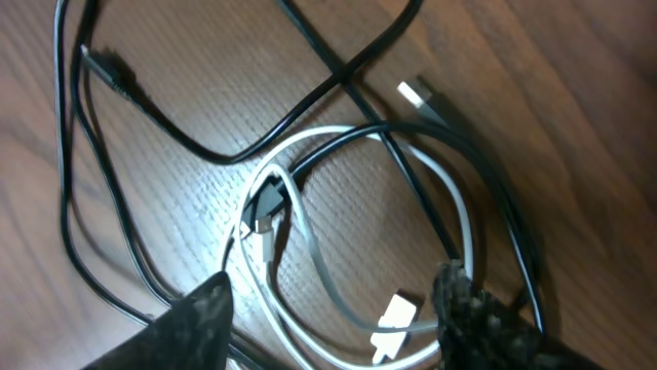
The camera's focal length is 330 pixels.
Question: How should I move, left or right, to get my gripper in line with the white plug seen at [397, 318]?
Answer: The answer is right.

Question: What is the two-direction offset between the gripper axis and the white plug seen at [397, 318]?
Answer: Shift 3 cm to the right and 5 cm down.

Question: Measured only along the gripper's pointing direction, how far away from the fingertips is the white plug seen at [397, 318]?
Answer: 5 cm more.

